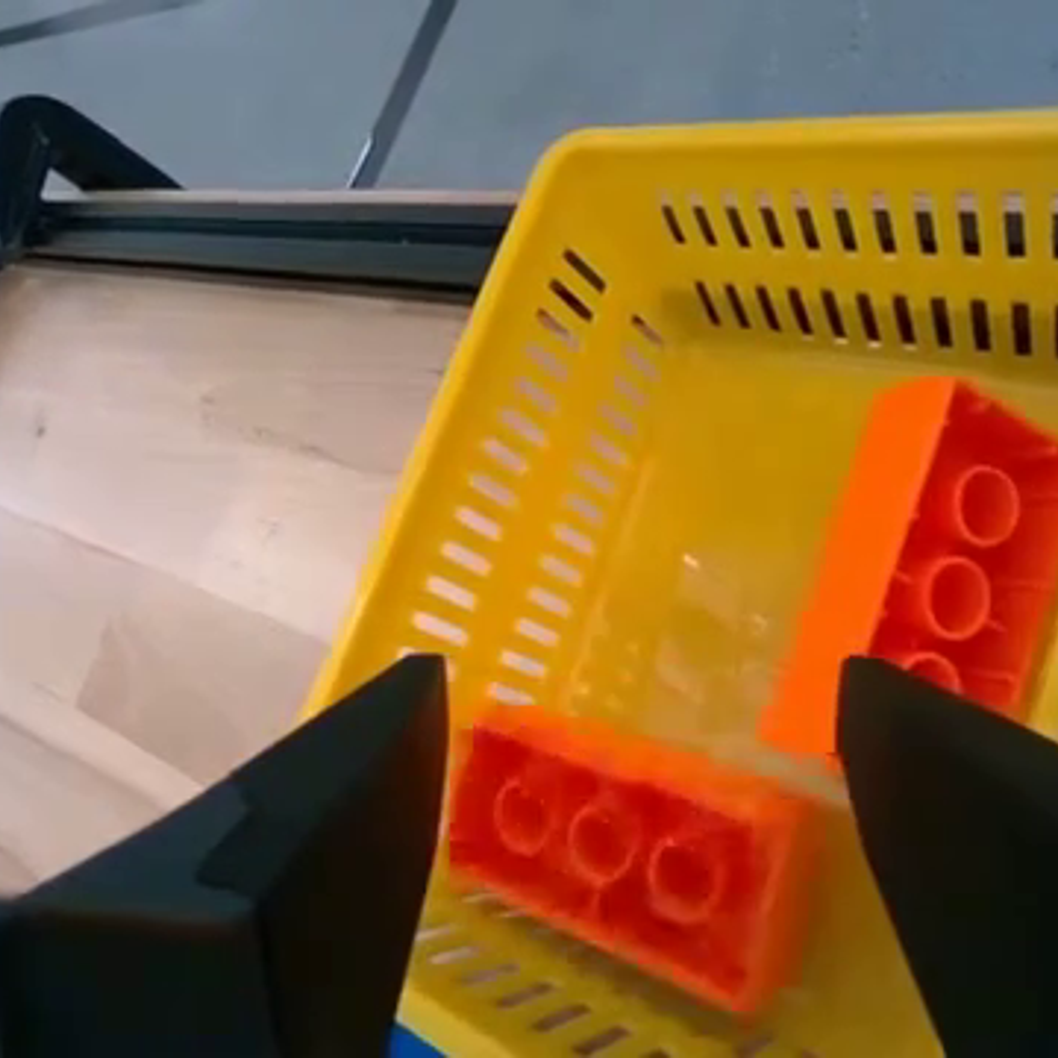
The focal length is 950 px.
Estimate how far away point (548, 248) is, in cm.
18.3
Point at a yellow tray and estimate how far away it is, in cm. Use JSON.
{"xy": [753, 268], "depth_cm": 18.6}
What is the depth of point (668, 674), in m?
0.192
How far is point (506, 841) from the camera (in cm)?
16.0
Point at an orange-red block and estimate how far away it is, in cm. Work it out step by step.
Pixel: (630, 839)
Endpoints: (595, 945), (666, 748)
Span in pixels = sqrt((666 - 595)^2 + (945 - 748)^2) = 209 px
Actual span: about 3.2 cm
Distance = focal length * actual span / span in pixels = 950 * 3.2 / 209 = 14.5 cm
